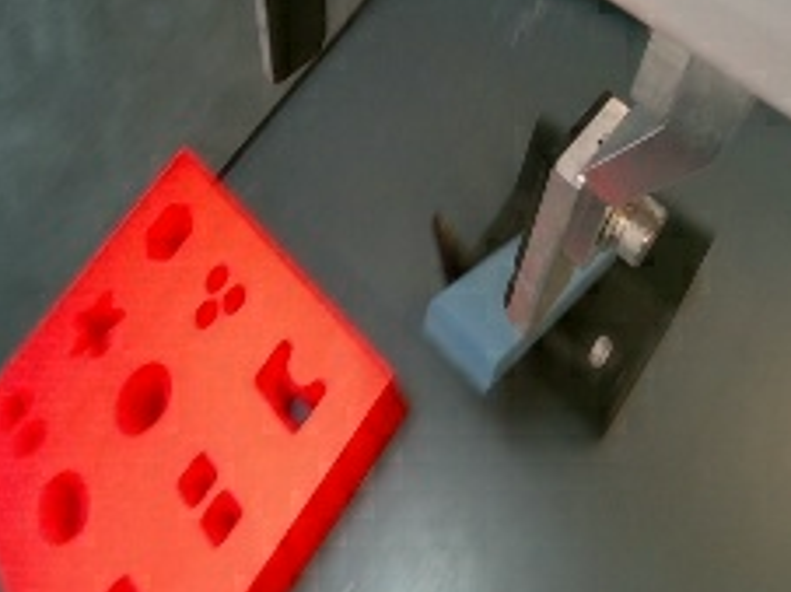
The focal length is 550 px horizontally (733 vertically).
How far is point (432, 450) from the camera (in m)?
0.35
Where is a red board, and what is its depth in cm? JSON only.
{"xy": [152, 474], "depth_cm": 33.5}
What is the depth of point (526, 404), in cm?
34.3
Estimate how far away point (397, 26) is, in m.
0.49
